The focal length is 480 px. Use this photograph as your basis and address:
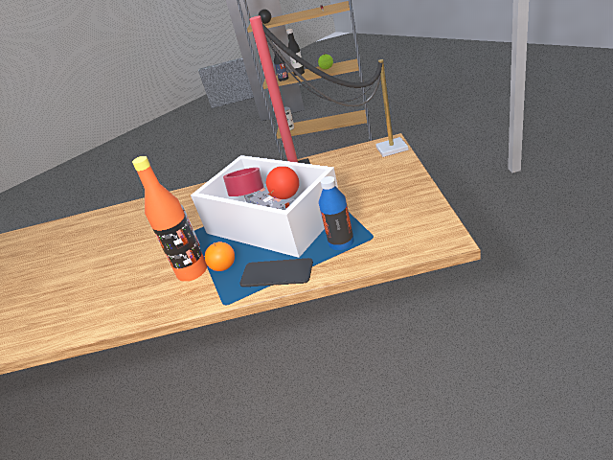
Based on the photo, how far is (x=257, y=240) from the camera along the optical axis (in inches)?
45.18

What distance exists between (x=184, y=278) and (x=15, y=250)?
64.8 cm

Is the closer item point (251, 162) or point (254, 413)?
point (251, 162)

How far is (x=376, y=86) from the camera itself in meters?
1.293

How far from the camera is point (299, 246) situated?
1.088m

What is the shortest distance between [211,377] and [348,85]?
46.99 inches

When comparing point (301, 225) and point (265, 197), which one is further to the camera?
point (265, 197)

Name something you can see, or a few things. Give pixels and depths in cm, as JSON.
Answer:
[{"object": "bottle", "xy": [170, 225], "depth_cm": 102.6}, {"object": "phone", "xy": [277, 272], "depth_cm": 105.6}]

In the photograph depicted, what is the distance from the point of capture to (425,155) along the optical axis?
2.806 metres

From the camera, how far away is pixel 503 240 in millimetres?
2091

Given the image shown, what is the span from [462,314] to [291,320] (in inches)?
26.41

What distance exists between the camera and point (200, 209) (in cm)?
120.6

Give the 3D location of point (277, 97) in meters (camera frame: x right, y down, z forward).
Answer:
(-0.076, -0.345, 1.253)

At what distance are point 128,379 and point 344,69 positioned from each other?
1.788m

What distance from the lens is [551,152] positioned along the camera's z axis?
2.549 metres

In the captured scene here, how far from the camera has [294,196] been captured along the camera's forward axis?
4.172 ft

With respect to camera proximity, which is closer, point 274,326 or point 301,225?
point 301,225

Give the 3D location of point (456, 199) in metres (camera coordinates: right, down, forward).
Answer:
(0.747, -0.150, 2.398)
